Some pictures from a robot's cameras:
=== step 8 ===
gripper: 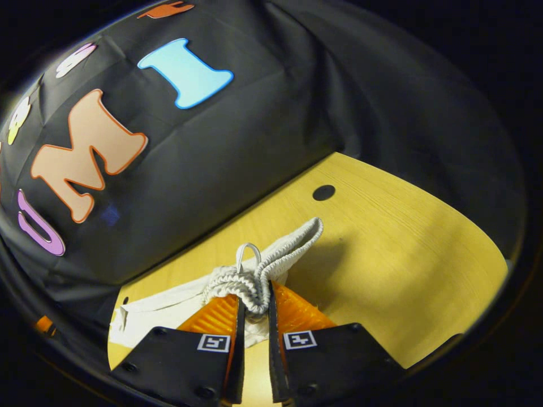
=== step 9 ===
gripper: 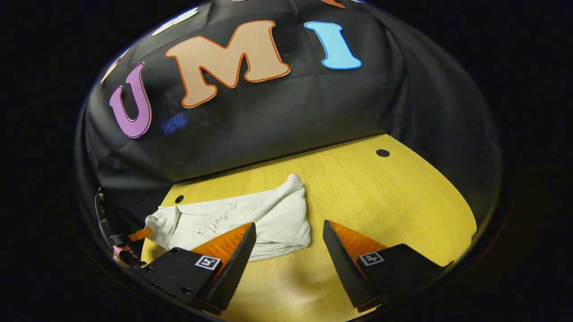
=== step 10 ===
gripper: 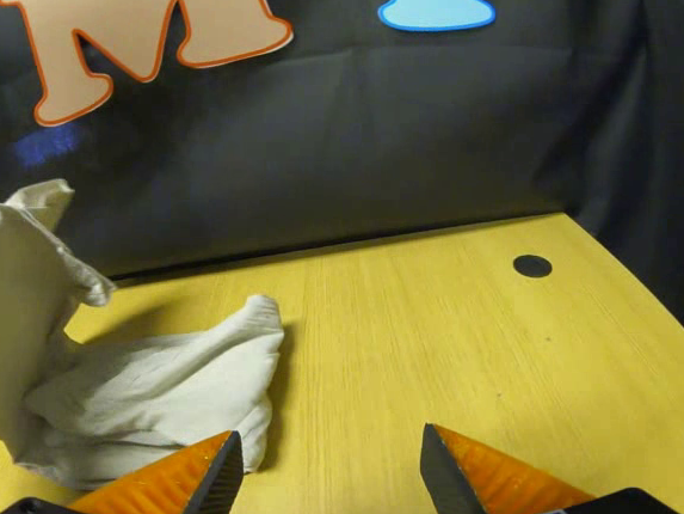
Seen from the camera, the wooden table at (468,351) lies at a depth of 38 centimeters.
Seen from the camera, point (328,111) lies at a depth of 46 centimeters.
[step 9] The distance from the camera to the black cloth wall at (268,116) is 44 centimeters.
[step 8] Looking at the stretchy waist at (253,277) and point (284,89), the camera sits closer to the stretchy waist at (253,277).
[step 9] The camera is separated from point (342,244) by 9 centimeters.
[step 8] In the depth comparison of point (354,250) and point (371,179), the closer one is point (354,250).
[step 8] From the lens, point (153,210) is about 40 centimeters away.
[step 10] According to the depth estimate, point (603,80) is 44 centimeters from the camera.
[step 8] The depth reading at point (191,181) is 41 centimeters.
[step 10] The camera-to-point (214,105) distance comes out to 44 centimeters.
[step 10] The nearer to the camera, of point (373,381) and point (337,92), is point (373,381).
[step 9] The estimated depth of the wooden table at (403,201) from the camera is 27 centimeters.
